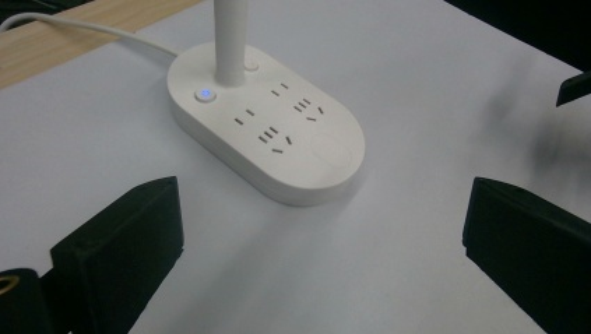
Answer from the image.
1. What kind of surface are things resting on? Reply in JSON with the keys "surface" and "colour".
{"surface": "smooth flat tabletop or sheet", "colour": "pale grey-white"}
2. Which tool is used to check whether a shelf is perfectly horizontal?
A spirit level
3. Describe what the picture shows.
A white power strip with rounded ends and a post rising from it sits on a pale surface, with dark gripper jaws at the edges of the view.
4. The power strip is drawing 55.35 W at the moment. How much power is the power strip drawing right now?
55.35 W
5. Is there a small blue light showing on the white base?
Yes, a small blue light is glowing on it.
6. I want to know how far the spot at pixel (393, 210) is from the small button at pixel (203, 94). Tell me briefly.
Close to 18.0 cm.
